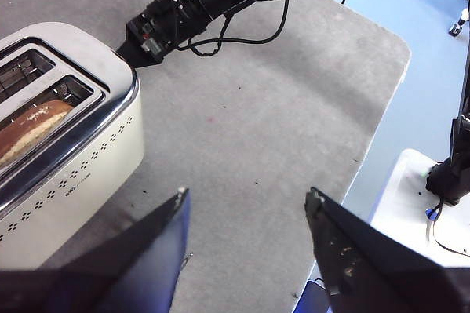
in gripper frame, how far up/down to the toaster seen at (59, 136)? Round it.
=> You'd move 5 centimeters down.
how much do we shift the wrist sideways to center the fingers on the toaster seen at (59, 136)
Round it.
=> Roughly 18 centimeters left.
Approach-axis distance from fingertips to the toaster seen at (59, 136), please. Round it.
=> Around 19 centimeters to go.
